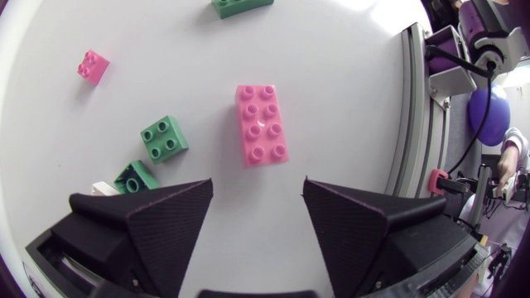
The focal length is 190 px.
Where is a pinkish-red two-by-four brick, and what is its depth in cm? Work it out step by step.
Position in the image: (261, 124)
Opposite edges: (254, 85), (266, 164)
Span in pixels = sqrt((266 - 254)^2 + (164 - 85)^2) = 80 px
Physical span ≈ 6.3 cm
Depth = focal length * physical span / span in pixels = 190 * 6.3 / 80 = 15.0 cm
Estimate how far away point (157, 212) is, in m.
0.053
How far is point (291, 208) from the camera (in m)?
0.168
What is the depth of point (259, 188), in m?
0.166
